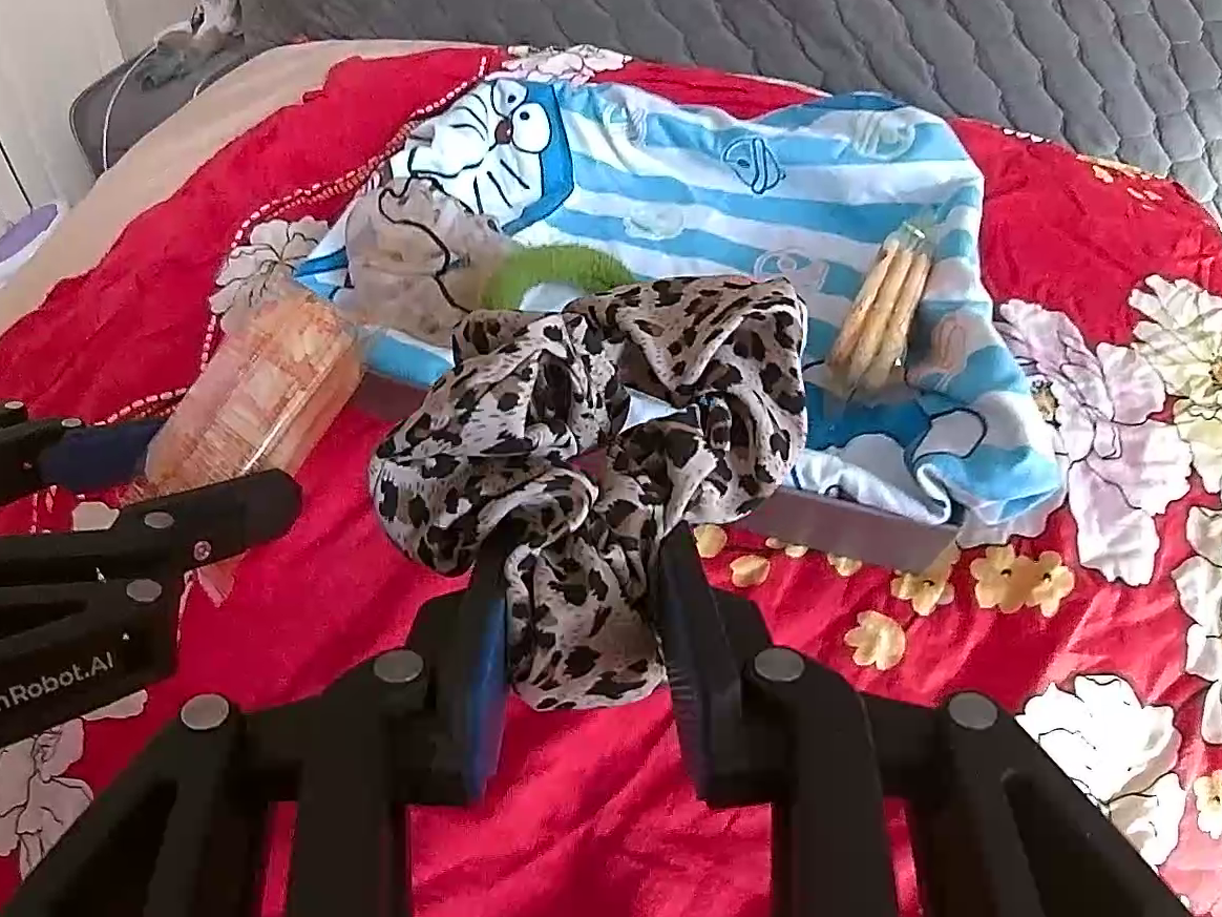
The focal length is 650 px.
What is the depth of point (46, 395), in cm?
28.9
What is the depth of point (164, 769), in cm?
5.1
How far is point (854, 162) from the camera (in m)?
0.31
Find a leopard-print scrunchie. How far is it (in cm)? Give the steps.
Location: (598, 419)
Endpoints: (452, 367), (704, 522)
Apparent size = sqrt((704 - 452)^2 + (522 - 367)^2) = 296 px
Actual size: about 5.3 cm
Distance from the camera = focal length * actual size / apparent size = 650 * 5.3 / 296 = 11.6 cm
